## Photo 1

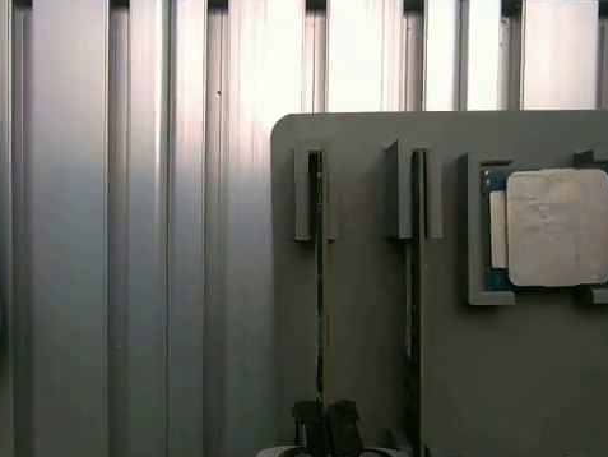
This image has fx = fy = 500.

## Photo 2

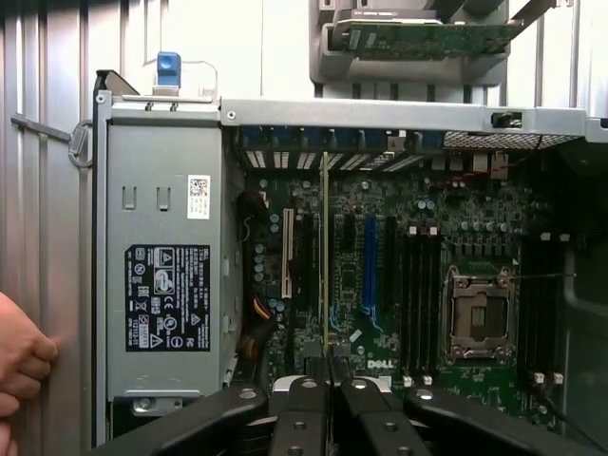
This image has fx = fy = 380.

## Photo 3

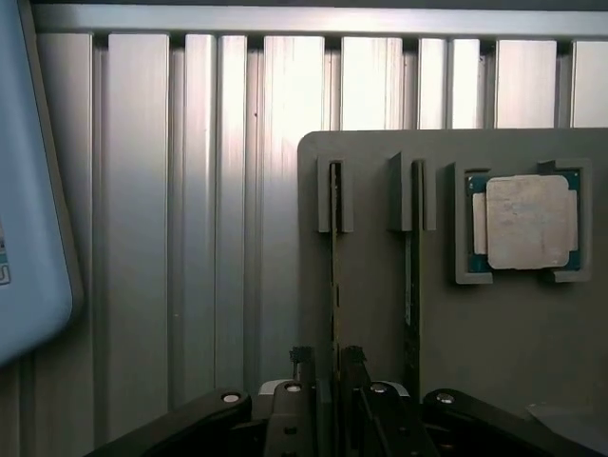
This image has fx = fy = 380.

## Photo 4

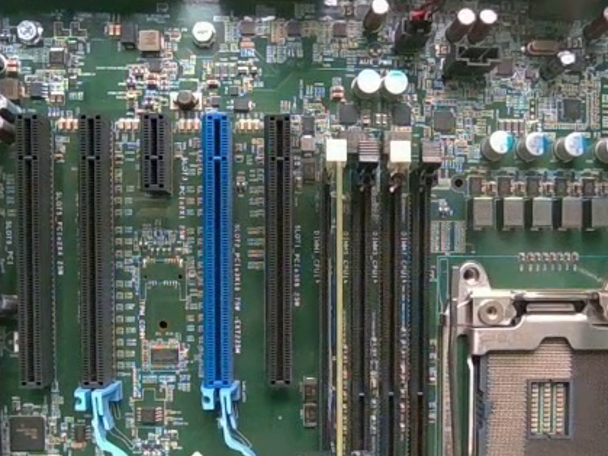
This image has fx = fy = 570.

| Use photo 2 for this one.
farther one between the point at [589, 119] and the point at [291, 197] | point at [291, 197] |
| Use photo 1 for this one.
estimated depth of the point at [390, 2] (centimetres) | 21 |
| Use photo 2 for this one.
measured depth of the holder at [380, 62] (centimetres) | 38 |
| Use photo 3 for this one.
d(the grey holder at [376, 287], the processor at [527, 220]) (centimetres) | 8 |
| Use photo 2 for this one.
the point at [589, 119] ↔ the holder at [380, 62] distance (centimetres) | 20 |
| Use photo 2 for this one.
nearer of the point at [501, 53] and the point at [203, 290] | point at [203, 290] |
